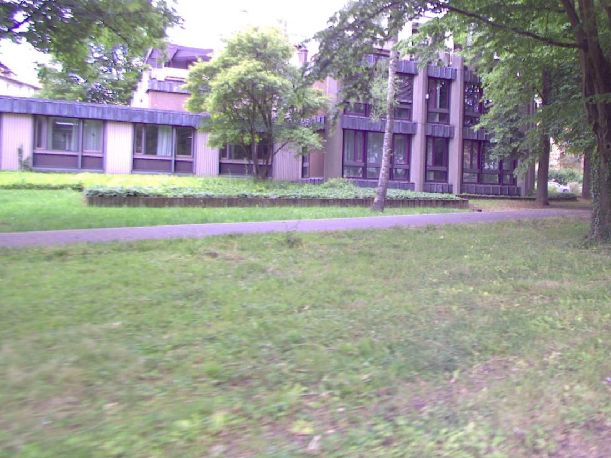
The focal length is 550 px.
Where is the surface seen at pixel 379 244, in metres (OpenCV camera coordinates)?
(1.59, 0.32, 11.79)

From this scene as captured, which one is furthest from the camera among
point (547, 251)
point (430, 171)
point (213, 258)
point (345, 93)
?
point (430, 171)

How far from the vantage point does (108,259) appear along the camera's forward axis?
9.31 m

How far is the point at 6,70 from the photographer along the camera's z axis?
39.4 feet

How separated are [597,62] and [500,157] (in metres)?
15.5

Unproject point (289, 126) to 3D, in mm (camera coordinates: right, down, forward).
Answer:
(-752, -4862, 27190)

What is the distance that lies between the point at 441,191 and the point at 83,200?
16496 mm

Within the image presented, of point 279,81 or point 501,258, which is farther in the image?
point 279,81

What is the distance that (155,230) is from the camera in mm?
13342

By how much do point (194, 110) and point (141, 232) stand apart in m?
14.9

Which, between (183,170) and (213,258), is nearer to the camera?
(213,258)

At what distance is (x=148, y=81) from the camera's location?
3848cm

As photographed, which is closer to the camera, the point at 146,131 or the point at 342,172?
the point at 342,172

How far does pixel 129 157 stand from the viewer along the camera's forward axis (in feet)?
95.1

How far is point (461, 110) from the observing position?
29.6m

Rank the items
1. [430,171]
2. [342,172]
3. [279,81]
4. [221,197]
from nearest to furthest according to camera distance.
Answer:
[221,197]
[279,81]
[342,172]
[430,171]

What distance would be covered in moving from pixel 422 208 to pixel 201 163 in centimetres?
1343

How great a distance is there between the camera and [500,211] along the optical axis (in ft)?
68.0

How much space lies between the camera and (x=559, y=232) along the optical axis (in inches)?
587

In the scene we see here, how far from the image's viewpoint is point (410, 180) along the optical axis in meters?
29.1

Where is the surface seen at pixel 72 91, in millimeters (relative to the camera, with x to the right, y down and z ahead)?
(-20913, -12104, 52259)

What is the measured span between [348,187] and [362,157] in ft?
15.4

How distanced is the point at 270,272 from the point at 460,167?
23.6 m
